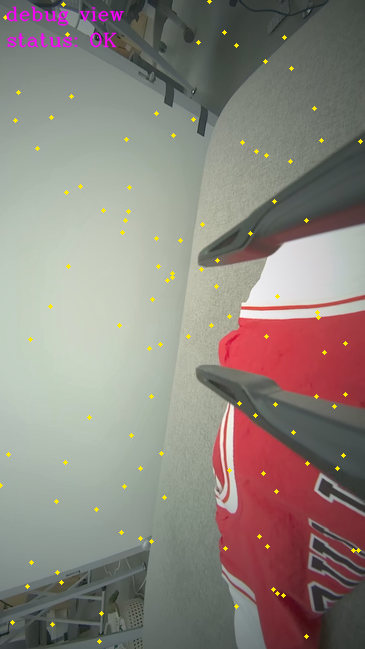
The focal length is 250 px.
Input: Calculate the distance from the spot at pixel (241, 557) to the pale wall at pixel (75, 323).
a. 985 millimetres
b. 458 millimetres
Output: b.
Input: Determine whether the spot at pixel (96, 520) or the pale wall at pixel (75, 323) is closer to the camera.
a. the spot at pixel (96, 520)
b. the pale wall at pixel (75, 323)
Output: b.
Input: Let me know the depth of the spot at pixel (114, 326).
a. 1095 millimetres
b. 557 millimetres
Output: b.
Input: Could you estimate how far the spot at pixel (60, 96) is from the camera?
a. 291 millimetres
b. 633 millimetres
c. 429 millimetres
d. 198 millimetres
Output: c.
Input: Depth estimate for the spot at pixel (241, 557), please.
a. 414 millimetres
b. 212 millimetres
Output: b.
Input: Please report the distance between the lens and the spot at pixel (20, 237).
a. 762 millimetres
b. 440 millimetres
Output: b.
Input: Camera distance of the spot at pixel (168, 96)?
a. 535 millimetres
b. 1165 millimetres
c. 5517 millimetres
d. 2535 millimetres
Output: a.
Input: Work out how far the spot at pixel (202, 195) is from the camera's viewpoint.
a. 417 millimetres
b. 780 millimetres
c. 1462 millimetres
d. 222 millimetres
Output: a.
